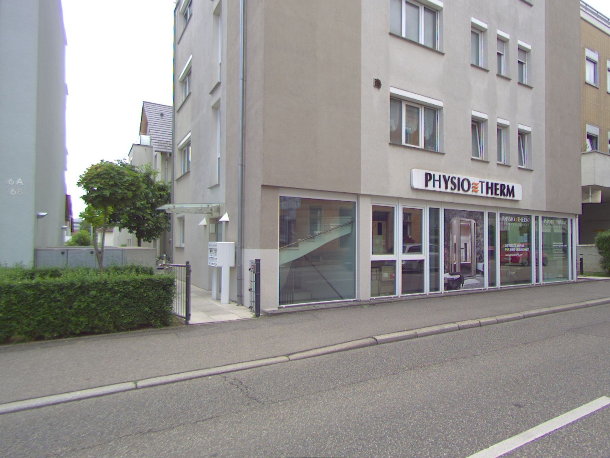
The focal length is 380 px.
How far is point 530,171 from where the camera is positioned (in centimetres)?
1287

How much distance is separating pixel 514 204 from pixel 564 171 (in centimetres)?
353

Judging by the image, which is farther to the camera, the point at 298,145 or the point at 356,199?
the point at 356,199

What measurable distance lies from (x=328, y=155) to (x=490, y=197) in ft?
20.1

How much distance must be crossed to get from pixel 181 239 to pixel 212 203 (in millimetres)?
5819

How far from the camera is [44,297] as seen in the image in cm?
574

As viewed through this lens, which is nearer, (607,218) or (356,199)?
(356,199)

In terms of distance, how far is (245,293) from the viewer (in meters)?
8.49

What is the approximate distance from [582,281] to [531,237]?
6.77 ft

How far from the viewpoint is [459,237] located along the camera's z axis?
36.9 feet

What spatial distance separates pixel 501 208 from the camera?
12.2m

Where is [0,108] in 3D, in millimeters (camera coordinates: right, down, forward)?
(-7317, -2781, 9272)

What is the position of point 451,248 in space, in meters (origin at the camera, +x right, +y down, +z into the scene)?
(4.36, 0.55, 11.06)

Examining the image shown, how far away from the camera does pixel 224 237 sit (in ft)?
32.1

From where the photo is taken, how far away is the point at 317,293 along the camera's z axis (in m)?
10.7

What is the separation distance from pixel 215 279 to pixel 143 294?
332 cm

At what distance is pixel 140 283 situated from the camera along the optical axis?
6358mm

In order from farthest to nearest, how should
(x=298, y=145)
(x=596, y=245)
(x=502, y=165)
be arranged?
(x=596, y=245)
(x=502, y=165)
(x=298, y=145)

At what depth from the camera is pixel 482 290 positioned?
1055 cm

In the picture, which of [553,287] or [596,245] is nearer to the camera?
[553,287]

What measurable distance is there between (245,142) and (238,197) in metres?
1.21

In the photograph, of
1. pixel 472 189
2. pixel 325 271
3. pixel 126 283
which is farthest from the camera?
pixel 472 189

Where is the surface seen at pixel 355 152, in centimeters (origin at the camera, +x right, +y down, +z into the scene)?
(124, -177, 905)
